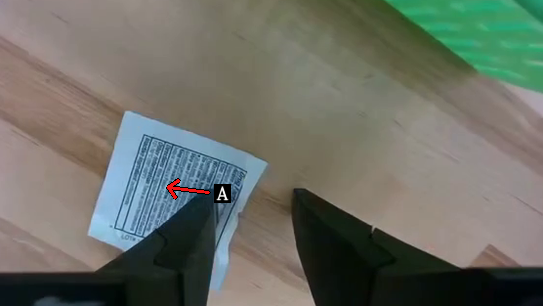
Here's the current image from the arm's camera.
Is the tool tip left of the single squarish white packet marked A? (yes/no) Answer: No
